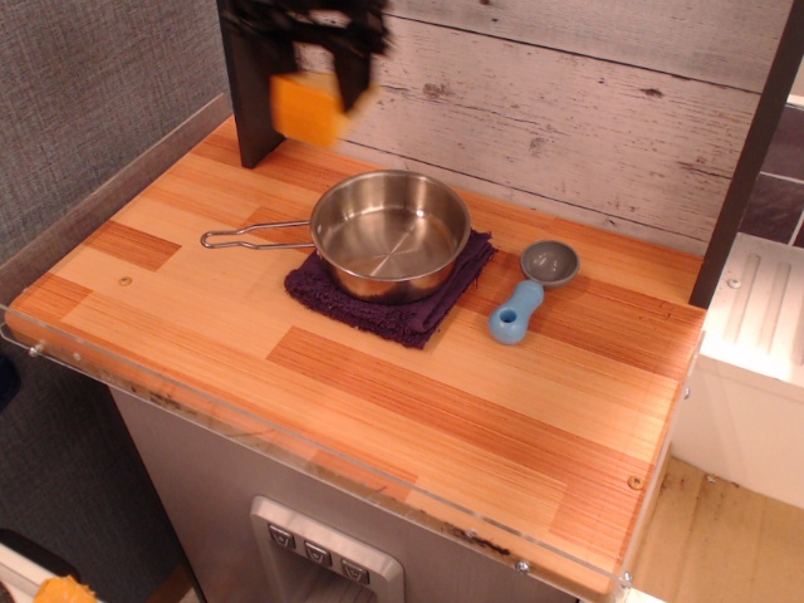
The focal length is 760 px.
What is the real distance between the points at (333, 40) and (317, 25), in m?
0.019
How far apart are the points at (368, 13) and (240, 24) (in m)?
0.080
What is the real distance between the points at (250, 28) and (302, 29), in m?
0.029
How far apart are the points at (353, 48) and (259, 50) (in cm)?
6.2
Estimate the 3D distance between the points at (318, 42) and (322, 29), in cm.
0.7
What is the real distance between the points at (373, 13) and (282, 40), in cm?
6.8
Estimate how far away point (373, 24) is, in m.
0.395
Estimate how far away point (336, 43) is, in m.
0.401
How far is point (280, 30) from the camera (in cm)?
42.3
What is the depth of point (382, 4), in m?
0.388
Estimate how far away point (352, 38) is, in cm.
39.8
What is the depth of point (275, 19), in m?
0.425
